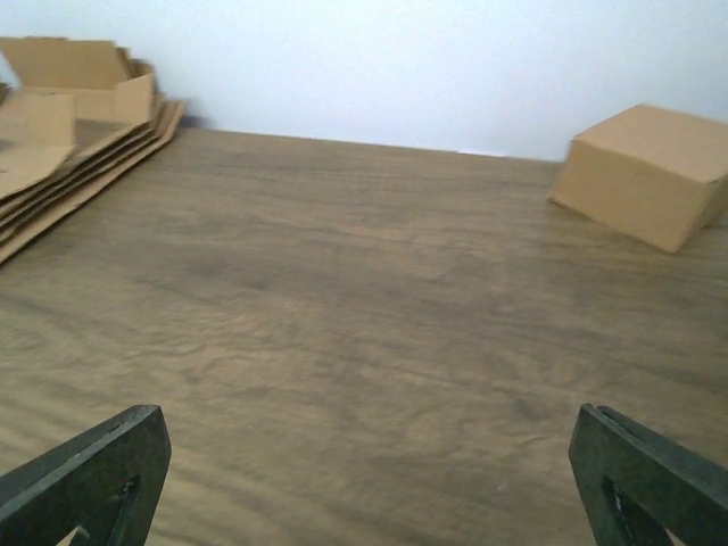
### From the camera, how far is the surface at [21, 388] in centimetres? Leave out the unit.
24.8

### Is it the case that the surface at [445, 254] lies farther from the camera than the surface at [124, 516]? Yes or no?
yes

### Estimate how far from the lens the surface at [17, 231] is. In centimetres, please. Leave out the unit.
35.1

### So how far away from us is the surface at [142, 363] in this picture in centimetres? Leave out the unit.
26.1

